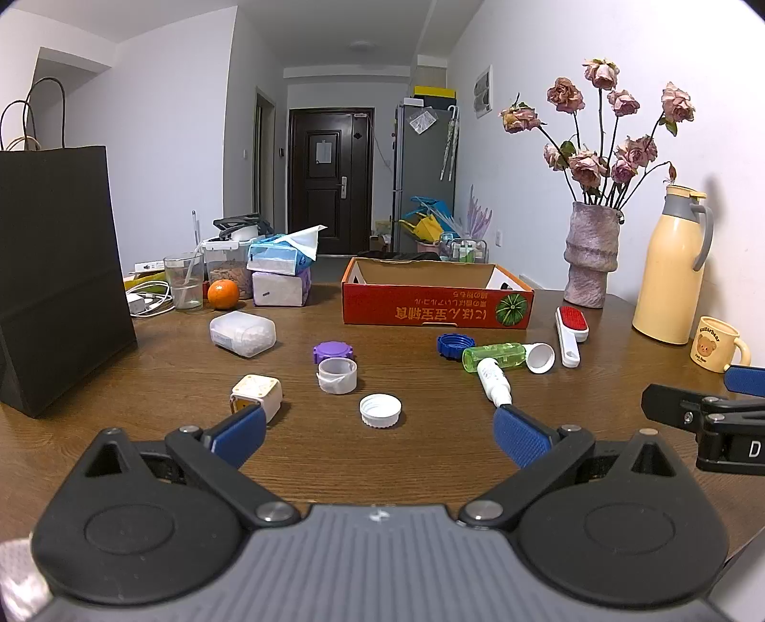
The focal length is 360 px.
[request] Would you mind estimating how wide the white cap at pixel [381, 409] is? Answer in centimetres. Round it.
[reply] 4
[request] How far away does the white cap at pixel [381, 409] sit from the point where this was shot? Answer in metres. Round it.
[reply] 0.35
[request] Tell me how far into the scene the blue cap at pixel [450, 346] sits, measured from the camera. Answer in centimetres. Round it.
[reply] 48
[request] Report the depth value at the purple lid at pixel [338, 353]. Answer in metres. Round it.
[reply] 0.46
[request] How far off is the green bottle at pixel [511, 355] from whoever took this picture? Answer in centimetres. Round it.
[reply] 45
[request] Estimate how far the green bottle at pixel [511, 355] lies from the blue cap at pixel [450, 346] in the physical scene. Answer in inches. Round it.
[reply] 3
